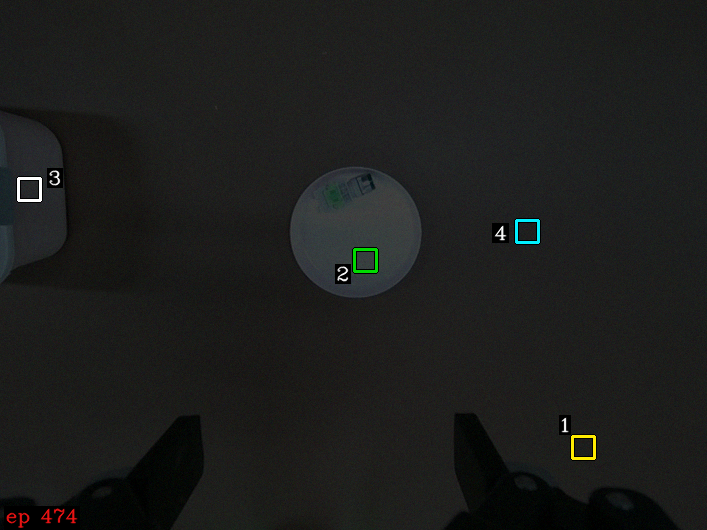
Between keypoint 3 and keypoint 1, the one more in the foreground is keypoint 3.
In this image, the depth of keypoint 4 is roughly 608 mm.
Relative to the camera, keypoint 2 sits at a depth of 623 mm.
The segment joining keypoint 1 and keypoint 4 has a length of 362 mm.
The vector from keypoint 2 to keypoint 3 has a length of 442 mm.
